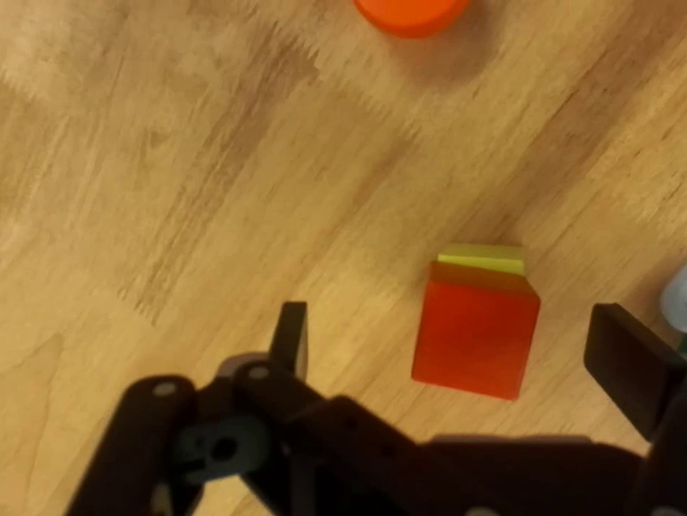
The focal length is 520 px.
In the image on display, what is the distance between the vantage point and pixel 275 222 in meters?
0.215

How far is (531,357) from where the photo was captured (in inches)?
8.22

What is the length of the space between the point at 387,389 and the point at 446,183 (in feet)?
0.292

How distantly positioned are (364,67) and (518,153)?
2.59 inches

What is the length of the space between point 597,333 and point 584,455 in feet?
0.232

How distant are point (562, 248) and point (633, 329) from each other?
0.219ft

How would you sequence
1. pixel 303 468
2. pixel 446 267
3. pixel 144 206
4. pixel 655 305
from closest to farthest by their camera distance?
pixel 303 468 < pixel 446 267 < pixel 655 305 < pixel 144 206

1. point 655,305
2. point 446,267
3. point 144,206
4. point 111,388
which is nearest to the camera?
point 446,267

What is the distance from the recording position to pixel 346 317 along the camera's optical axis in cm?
21.8

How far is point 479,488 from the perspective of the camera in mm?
74

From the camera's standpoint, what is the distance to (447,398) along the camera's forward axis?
0.218 m

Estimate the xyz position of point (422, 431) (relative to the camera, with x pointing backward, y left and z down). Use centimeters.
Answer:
(-22.3, -3.4, 7.4)

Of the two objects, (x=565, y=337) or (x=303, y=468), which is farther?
(x=565, y=337)

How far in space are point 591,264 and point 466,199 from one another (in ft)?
0.173

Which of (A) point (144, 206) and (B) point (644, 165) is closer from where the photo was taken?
(B) point (644, 165)

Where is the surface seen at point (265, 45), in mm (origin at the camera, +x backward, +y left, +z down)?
(-202, 30, -81)

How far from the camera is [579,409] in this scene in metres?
0.210

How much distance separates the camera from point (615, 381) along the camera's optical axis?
14.2 cm

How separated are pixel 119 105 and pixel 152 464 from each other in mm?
173

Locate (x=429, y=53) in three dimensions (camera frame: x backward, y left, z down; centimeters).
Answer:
(-19.2, -3.2, -7.5)

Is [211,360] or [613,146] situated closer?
[613,146]

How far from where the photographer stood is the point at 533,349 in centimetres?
20.8

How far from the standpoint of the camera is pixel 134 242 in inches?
8.97
